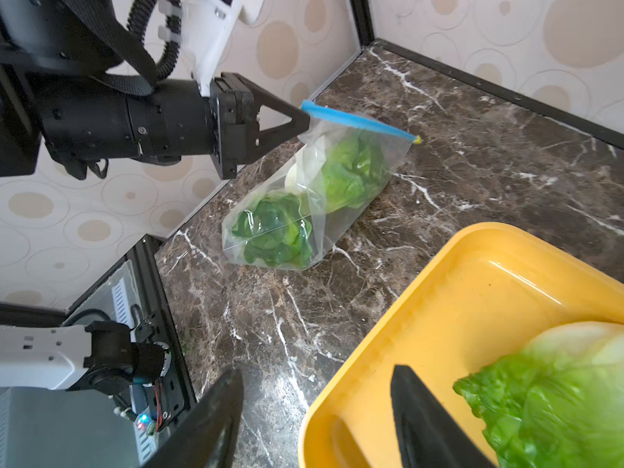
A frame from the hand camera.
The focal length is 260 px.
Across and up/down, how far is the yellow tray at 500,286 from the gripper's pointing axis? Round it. right: 0.24 metres; down: 0.12 metres
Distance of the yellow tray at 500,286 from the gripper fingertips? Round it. 0.34 metres
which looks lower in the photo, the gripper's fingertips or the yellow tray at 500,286 the gripper's fingertips
